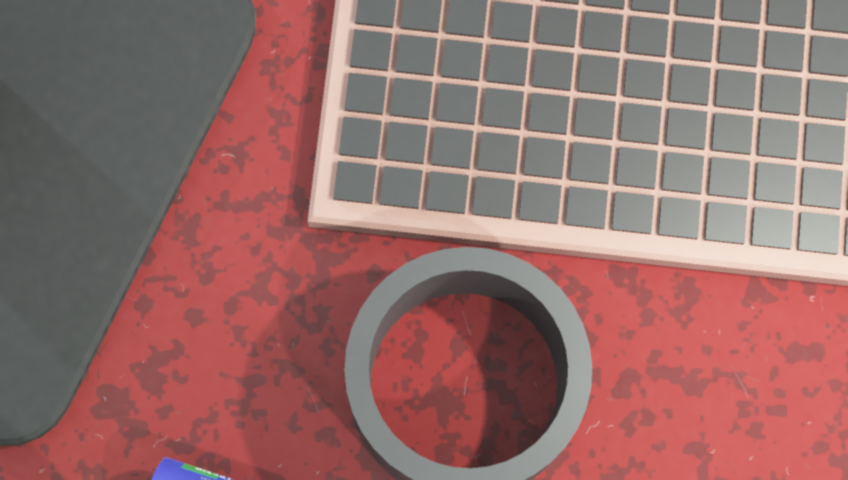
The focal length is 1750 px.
depth to pixel column 807, row 105: 72.3 centimeters.
pixel column 762, row 57 to pixel column 74, row 12 straight line: 28.9 centimeters.
Distance (pixel column 829, row 342, pixel column 709, row 469): 7.3 centimeters.
pixel column 762, row 57 z-depth: 72.9 centimeters.
dist pixel column 232, row 162 to pixel column 807, row 105: 24.0 centimeters.
pixel column 39, row 361 depth: 70.1 centimeters.
